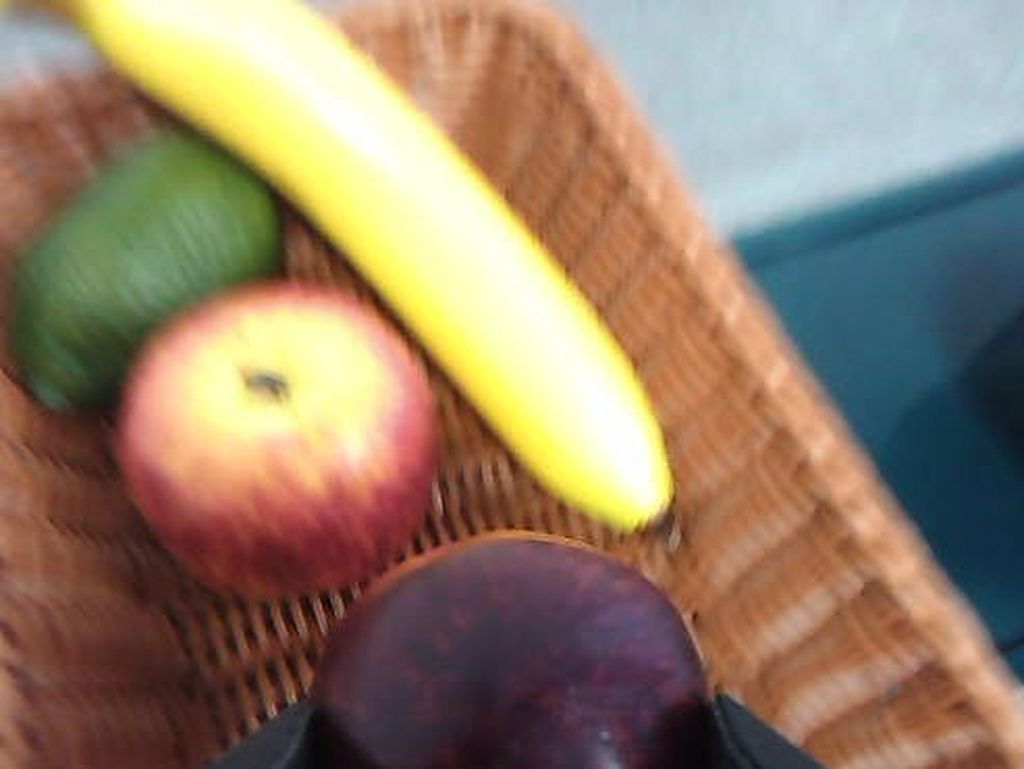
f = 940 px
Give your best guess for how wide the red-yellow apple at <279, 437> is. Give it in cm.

6.7

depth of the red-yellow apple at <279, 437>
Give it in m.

0.191

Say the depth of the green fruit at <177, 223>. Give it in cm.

23.0

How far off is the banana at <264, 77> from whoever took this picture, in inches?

8.7

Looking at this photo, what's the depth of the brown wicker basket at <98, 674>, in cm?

20.9

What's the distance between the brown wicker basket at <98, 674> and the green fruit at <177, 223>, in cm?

10.8

